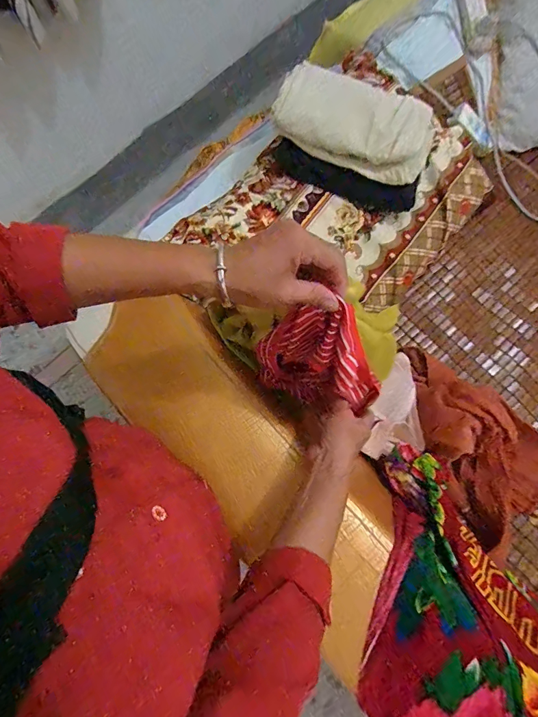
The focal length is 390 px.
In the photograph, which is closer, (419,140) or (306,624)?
(306,624)

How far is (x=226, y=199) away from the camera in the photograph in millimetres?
717

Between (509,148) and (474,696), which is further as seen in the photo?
(509,148)

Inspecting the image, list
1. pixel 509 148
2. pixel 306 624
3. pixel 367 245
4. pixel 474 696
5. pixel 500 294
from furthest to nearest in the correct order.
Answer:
1. pixel 509 148
2. pixel 500 294
3. pixel 367 245
4. pixel 474 696
5. pixel 306 624

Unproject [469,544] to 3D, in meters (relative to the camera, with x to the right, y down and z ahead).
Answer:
(0.317, 0.294, 0.616)

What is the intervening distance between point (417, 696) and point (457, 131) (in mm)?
982

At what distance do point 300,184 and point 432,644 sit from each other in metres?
0.719

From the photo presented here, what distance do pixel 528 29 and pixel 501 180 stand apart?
0.353 meters

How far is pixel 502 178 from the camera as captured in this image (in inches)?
37.28

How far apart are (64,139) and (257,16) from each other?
2.669 feet

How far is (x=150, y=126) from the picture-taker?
1412 millimetres

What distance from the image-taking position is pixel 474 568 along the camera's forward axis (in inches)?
22.42

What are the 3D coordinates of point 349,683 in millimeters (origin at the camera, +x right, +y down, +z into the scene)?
(89, 361, 431)

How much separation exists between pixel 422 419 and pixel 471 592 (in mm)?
306

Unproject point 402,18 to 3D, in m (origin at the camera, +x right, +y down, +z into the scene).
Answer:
(0.325, -0.830, 0.949)

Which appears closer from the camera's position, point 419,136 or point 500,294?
point 419,136

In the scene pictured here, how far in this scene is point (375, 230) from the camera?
0.744m

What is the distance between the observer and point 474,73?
0.925 meters

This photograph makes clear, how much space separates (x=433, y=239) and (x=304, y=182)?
28.4cm

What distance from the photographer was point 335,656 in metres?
0.441

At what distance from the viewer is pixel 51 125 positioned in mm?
1189

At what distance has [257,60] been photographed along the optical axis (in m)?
1.512

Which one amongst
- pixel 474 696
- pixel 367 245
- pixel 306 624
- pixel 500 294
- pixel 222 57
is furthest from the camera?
pixel 222 57
